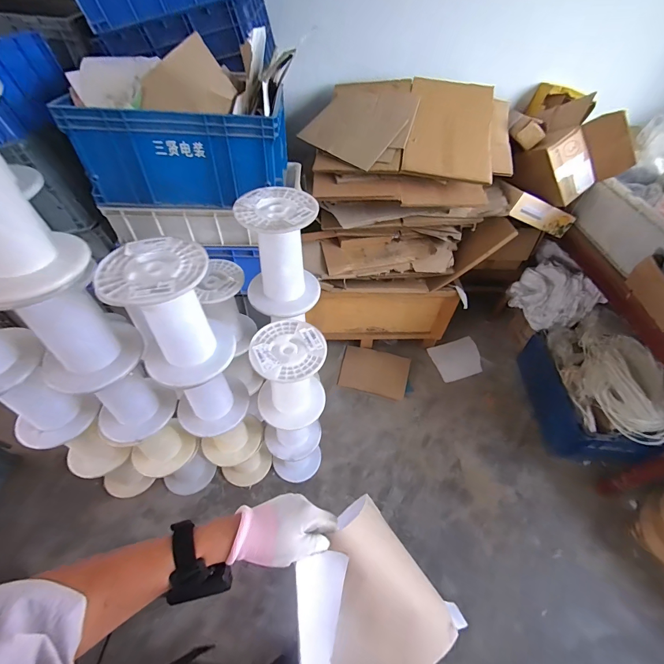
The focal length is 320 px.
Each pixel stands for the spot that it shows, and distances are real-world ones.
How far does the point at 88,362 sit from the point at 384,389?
1355 mm

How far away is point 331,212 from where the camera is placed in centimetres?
140.6

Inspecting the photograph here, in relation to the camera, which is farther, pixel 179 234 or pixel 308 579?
pixel 179 234

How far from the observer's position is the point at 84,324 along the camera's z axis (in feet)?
2.634

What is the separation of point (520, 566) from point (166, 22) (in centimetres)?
236.8

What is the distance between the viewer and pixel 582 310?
1704 millimetres

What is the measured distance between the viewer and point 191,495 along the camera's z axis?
1.413 meters

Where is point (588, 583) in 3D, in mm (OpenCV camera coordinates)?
(1047, 1028, 1316)

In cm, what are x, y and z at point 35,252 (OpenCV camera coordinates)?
(-63.3, -17.1, 68.8)

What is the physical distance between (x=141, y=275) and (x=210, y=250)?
0.523 metres

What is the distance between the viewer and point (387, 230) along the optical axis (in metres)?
1.436

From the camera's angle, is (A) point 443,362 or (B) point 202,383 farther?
(A) point 443,362

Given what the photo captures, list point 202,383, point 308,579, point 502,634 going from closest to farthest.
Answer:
1. point 308,579
2. point 202,383
3. point 502,634

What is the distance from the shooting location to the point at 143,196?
3.315 ft

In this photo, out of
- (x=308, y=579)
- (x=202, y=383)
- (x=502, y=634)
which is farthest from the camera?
(x=502, y=634)

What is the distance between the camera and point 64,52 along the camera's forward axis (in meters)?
1.025

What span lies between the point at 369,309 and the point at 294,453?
839mm

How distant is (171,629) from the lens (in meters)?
1.177

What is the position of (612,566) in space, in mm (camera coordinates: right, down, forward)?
(1193, 995, 1368)

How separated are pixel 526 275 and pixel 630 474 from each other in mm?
1034

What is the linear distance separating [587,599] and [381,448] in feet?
3.157

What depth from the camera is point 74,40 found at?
103.9cm

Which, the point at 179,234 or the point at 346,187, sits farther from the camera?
the point at 346,187
